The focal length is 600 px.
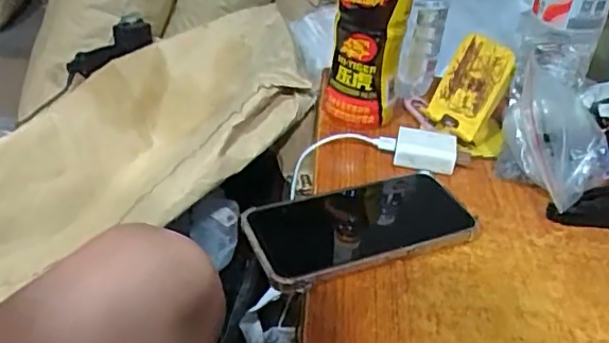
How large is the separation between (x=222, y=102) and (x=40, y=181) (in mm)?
242

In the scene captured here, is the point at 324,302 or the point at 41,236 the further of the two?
the point at 41,236

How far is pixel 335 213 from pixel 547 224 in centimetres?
23.7

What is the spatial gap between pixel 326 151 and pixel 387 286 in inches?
7.25

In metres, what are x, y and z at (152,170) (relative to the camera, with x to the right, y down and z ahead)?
(-0.193, -0.002, 0.777)

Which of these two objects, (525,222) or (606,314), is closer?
(606,314)

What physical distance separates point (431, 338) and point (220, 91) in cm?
51.3

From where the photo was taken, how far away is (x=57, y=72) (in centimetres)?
133.2

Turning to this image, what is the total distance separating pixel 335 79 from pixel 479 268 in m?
0.227

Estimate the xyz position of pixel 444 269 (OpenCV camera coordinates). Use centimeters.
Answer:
(10.1, 7.0, 43.4)

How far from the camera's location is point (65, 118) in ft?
2.513

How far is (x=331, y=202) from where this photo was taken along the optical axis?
64.3 cm

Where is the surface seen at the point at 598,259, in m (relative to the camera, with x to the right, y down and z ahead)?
(0.224, 0.067, 0.452)

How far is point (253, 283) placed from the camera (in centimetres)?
81.5

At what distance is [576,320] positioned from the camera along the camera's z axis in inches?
15.66

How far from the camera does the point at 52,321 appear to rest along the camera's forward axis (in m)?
0.353

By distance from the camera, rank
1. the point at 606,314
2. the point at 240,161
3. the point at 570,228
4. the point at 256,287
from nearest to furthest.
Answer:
the point at 606,314, the point at 570,228, the point at 240,161, the point at 256,287

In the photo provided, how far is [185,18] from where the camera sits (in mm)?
1476

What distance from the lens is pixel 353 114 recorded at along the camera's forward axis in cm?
56.9

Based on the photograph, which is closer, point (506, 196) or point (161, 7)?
point (506, 196)

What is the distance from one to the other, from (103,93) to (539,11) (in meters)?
0.550

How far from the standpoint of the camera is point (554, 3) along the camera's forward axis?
0.545 metres

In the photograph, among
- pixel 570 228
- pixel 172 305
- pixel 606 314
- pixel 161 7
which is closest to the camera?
pixel 172 305
